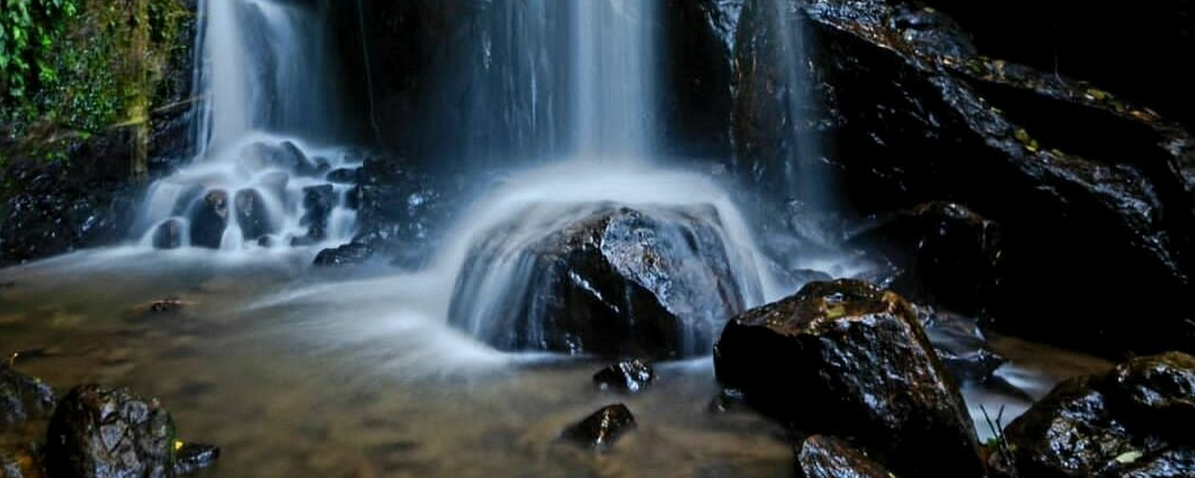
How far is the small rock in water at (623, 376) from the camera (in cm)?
544.5
